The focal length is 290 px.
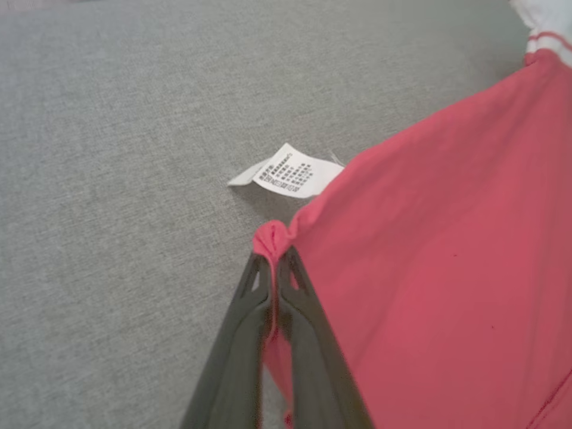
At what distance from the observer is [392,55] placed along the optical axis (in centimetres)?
23.6

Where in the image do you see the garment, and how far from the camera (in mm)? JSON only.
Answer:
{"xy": [457, 285], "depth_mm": 169}

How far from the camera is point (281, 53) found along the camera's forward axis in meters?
0.207

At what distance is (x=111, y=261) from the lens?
12.8 cm

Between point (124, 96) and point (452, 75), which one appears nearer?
point (124, 96)

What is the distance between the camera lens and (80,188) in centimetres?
13.6

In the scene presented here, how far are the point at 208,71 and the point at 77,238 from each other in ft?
0.409

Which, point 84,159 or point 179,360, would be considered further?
point 84,159

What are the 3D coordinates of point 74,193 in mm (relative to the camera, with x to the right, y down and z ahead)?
(-102, -10, 135)

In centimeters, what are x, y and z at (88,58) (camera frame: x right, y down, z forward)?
(-11.8, -9.3, 16.8)

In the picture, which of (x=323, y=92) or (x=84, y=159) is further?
(x=323, y=92)

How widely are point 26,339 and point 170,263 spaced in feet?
0.211

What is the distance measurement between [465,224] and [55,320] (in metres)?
0.225

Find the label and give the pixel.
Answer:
(288, 176)

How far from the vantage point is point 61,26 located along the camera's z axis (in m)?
0.176

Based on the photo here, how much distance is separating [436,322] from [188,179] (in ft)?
0.504

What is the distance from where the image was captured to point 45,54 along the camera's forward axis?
0.535ft

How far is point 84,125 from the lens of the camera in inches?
5.87

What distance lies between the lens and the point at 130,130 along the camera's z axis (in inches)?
6.08
